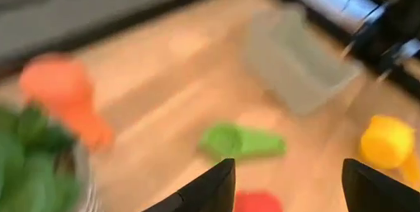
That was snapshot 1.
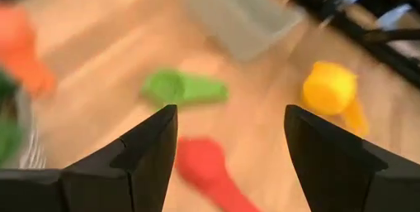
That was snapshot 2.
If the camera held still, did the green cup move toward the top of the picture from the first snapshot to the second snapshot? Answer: yes
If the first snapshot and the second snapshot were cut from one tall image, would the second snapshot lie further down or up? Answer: down
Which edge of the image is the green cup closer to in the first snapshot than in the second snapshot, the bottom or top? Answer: bottom
